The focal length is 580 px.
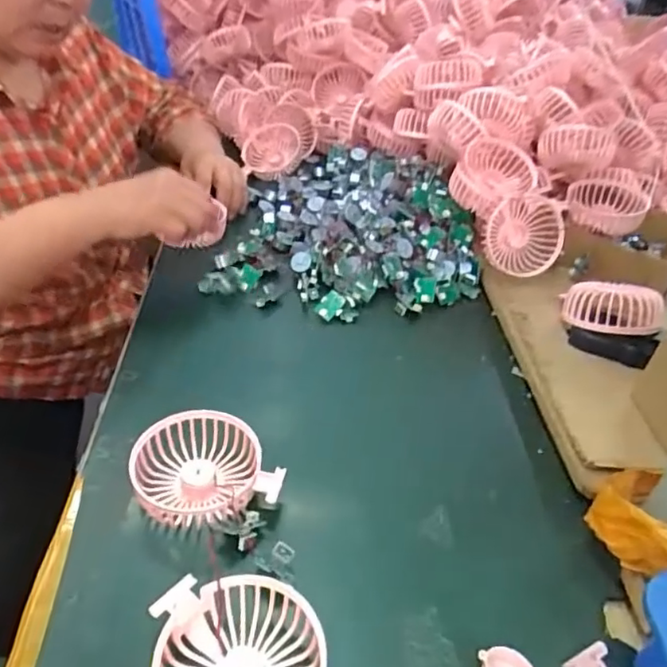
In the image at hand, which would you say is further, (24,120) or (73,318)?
(73,318)

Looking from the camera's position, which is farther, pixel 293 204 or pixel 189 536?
pixel 293 204

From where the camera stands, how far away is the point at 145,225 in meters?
0.549

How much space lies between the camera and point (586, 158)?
27.48 inches

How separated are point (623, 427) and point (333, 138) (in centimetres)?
64.4

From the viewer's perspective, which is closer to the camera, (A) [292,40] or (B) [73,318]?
(B) [73,318]

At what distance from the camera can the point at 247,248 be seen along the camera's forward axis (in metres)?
0.672

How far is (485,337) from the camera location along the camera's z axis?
0.599 meters

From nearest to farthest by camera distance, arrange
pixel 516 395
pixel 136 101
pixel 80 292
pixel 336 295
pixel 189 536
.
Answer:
1. pixel 189 536
2. pixel 516 395
3. pixel 336 295
4. pixel 80 292
5. pixel 136 101

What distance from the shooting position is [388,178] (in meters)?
0.742

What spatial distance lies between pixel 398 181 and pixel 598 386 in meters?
0.372

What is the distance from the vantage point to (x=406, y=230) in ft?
2.204

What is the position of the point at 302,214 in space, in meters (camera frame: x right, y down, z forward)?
(-0.038, -0.149, 0.724)

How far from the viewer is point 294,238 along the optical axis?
689 millimetres

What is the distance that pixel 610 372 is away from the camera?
52.0 cm

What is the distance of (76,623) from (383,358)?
33.7cm

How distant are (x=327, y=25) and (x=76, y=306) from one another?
1.791ft

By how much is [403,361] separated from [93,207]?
325 mm

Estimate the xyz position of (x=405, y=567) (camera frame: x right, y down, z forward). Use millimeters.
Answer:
(51, 165, 409)

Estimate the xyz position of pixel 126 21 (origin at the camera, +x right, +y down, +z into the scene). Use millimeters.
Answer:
(-403, -607, 1124)

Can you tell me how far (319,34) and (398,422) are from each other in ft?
2.156

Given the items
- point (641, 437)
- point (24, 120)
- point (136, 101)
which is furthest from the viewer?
point (136, 101)

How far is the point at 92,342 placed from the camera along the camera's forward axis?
2.645 ft
